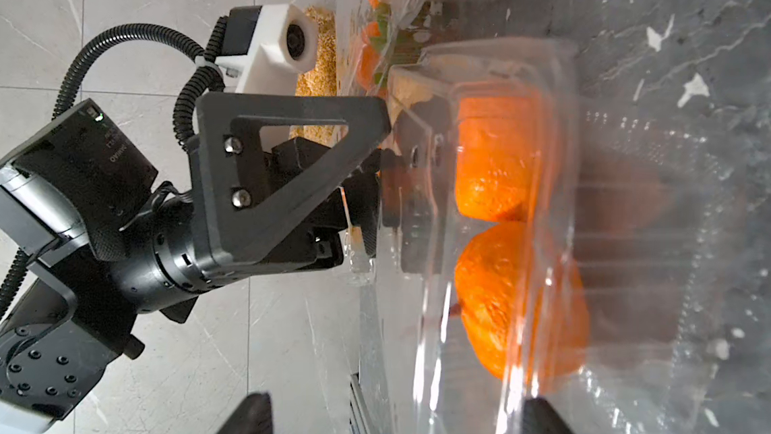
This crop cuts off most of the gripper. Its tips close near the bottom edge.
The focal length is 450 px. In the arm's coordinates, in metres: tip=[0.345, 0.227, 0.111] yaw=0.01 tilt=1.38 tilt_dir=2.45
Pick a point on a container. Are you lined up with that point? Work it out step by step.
Container: pixel (609, 347)
Going straight down, the gripper lands at: (769, 390)
Error right in the image ≈ -0.061 m
Error up in the image ≈ 0.001 m
Image right, in the arm's axes = (cos(yaw), sin(yaw)) = (cos(0.01), sin(0.01)) = (1.000, 0.010)
Image up, in the arm's axes = (-sin(yaw), cos(yaw)) = (-0.010, 1.000)
Move = error right × image right + error up × image up = -0.061 × (1.000, 0.010) + 0.001 × (-0.010, 1.000) = (-0.061, 0.000) m
Goal = tip + move = (0.345, 0.227) + (-0.061, 0.000) = (0.284, 0.227) m
Length of the move = √((-0.061)² + 0.000²) = 0.061 m
Lined up (within 0.02 m)? 0.061 ≥ 0.02, so no
